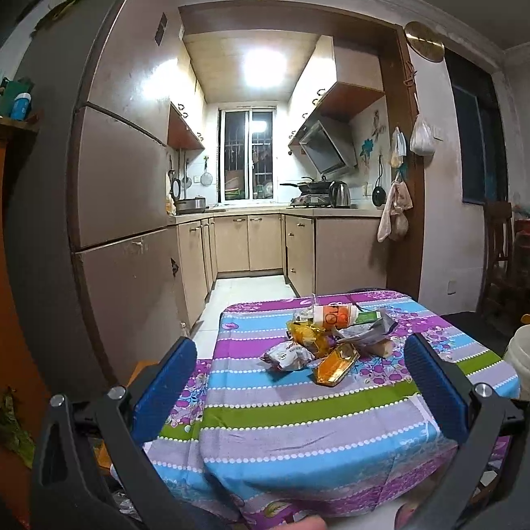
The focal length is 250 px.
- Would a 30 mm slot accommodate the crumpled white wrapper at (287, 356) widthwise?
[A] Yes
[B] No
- B
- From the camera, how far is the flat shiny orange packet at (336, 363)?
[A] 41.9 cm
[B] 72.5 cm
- A
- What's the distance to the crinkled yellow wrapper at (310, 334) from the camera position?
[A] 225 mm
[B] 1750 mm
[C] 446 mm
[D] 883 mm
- C
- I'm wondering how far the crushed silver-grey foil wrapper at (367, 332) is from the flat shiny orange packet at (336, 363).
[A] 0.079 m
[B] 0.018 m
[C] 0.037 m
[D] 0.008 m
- A
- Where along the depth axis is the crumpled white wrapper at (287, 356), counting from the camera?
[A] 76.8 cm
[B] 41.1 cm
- B
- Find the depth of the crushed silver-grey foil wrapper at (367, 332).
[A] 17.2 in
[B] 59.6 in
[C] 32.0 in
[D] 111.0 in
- A
